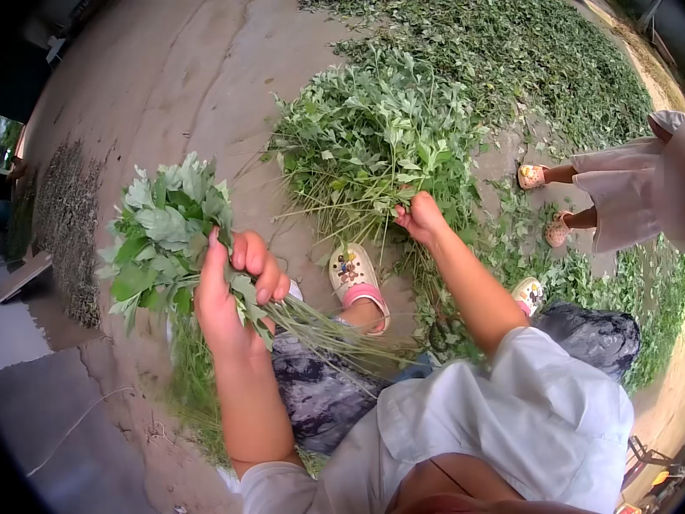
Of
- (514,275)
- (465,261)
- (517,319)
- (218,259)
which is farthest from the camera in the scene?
(514,275)

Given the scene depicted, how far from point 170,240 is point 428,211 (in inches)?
14.26

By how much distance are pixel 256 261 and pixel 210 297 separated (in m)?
0.04

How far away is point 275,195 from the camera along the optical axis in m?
0.73

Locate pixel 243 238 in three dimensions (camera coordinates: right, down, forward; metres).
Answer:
(-0.077, -0.014, 0.192)

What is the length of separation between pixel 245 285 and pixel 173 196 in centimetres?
8.4

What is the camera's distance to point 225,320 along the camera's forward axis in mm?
171

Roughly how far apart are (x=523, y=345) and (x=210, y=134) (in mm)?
1005

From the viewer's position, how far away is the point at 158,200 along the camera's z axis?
0.15 m

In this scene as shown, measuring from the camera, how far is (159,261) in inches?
5.86

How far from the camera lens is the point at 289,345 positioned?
0.36 metres

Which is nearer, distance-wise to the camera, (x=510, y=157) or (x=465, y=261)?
(x=465, y=261)

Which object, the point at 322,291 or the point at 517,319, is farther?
the point at 322,291

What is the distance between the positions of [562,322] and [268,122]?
3.132 ft

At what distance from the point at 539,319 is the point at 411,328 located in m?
0.36

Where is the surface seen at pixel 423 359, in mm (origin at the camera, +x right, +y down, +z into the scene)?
(226, 291, 678)

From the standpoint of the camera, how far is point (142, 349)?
2.606ft

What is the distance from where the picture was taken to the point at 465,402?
214 millimetres

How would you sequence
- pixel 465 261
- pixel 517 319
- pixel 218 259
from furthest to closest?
pixel 465 261 → pixel 517 319 → pixel 218 259

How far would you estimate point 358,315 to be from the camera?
0.62m

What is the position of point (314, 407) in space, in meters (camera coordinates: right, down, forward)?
(-0.040, 0.199, 0.306)

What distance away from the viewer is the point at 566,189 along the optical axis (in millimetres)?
623

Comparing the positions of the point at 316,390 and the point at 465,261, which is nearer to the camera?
the point at 316,390
